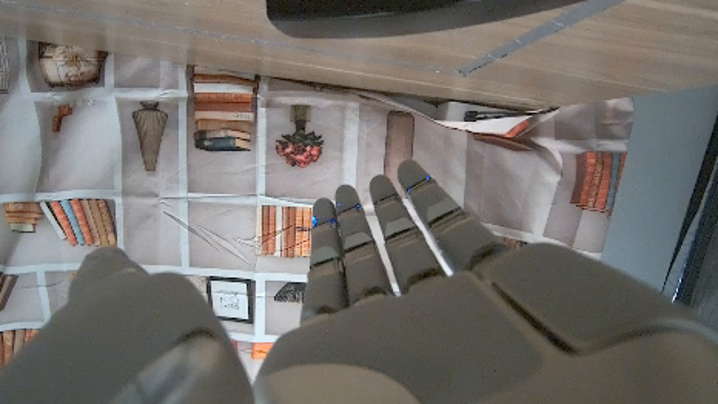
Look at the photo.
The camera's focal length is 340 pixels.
### Quick one: the spot at [615, 40] or the spot at [295, 110], which is farther out from the camera?
The spot at [295, 110].

### Need the closer of the spot at [640, 70] and the spot at [513, 161] to the camera.
The spot at [640, 70].

### the depth at the spot at [5, 28] in centimetres?
Roughly 57.4 centimeters.

### Range to the spot at [88, 119] in centimetres?
Roughly 67.4 centimeters.

### depth of the spot at [650, 51]
(in centimetres)
Roughly 32.4 centimeters.

